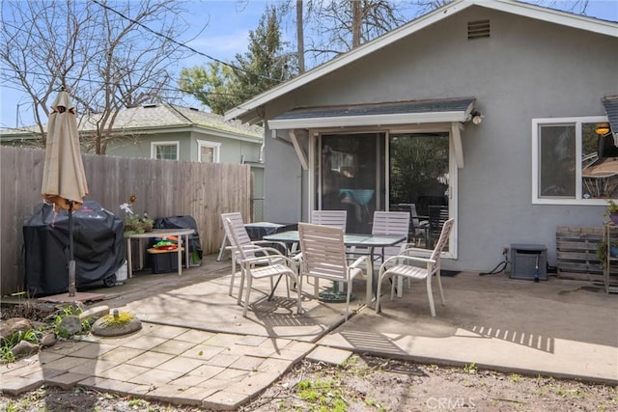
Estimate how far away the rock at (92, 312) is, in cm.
442.2
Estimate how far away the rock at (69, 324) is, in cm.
407.8
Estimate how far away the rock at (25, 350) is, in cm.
368.4
